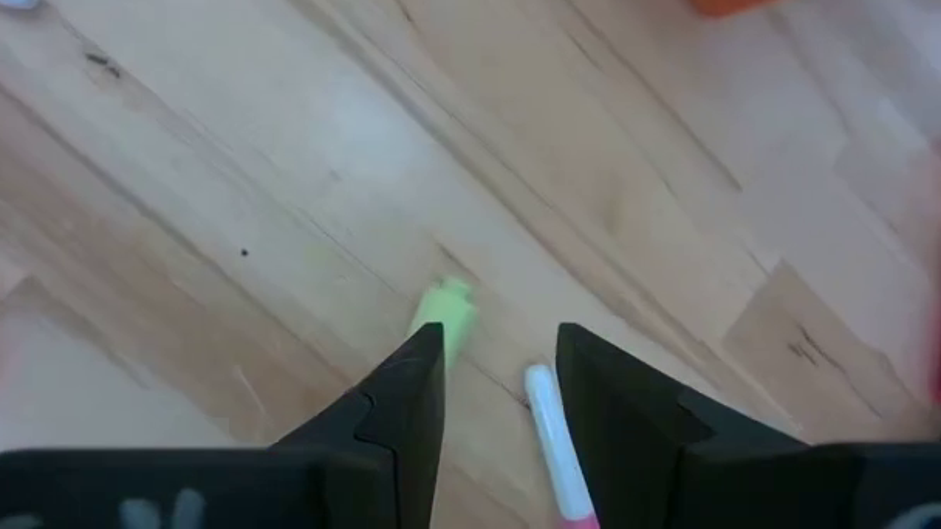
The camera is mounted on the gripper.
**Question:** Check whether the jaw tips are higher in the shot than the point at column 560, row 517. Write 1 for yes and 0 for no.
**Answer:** 1.

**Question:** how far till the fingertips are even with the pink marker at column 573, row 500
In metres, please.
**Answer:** It's 0.032 metres.

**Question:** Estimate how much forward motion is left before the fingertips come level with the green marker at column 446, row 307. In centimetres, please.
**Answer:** About 5.6 centimetres, forward only.

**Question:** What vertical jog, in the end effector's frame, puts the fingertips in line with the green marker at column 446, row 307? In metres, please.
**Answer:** The gripper should go 0.021 metres down.

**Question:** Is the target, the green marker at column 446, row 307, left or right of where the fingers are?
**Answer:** Should be left.

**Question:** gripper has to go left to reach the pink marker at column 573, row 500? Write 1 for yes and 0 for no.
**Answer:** 0

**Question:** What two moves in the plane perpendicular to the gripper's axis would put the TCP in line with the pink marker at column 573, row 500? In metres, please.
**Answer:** Move the gripper 0.030 metres right and 0.081 metres down.

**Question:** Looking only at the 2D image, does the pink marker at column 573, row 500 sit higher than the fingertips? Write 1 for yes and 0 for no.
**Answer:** 0.

